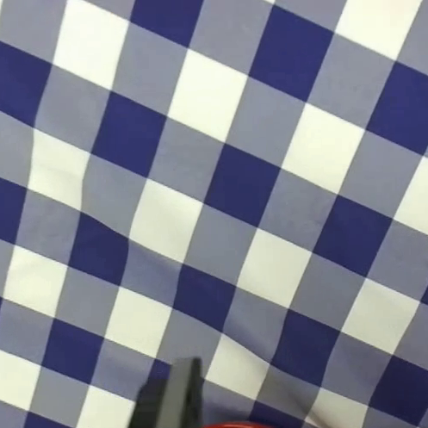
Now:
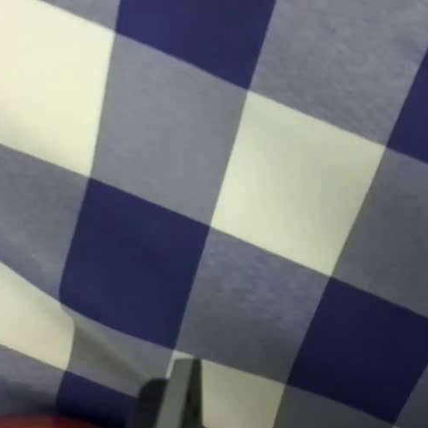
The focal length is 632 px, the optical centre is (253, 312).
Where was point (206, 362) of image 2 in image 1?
[341, 399]
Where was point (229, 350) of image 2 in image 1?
[354, 393]
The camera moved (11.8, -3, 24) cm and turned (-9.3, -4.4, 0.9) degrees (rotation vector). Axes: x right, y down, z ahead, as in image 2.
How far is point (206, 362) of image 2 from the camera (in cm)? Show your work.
In image 1: (341, 399)
Lens distortion: small
Corrected for the turn = (341, 399) rotated by (9.3, 4.4, -0.9) degrees = (391, 295)
Parallax in x = 391 − 206 = 185 px
Pixels from centre = 391 − 253 = 138 px
Depth = (focal length × move right − pixels from centre × move ahead) / parallax = (632 × 11.8 − 138 × 24) / 185 = (7457.6 − 3312) / 185 = 4145.6 / 185 = 22.4 cm
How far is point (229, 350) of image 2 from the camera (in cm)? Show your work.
In image 1: (354, 393)
Lens distortion: small
Corrected for the turn = (354, 393) rotated by (9.3, 4.4, -0.9) degrees = (404, 288)
Parallax in x = 404 − 229 = 175 px
Pixels from centre = 404 − 253 = 151 px
Depth = (focal length × move right − pixels from centre × move ahead) / parallax = (632 × 11.8 − 151 × 24) / 175 = (7457.6 − 3624) / 175 = 3833.6 / 175 = 21.9 cm
